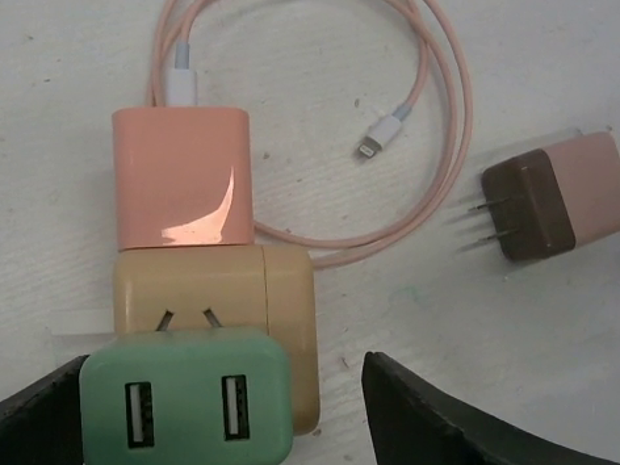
Is the green USB charger less or more of a hazard to an arm working on the right side of the view than to one on the left?

less

One statement says the green USB charger is right of the image centre; another says it is left. Which should be rejected, the second or the first?

the first

